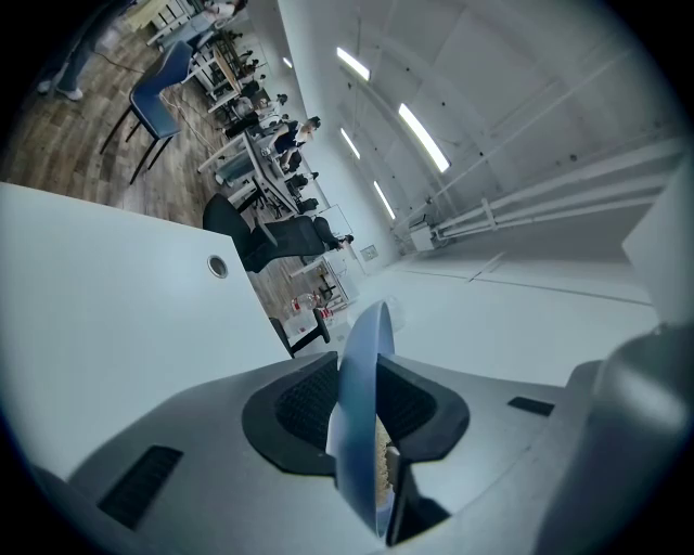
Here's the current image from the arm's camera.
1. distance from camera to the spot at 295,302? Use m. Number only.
2.091
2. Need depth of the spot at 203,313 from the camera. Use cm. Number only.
25.0
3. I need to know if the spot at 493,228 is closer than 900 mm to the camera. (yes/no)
no
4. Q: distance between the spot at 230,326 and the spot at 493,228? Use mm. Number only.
2333
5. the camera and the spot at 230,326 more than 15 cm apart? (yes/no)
yes
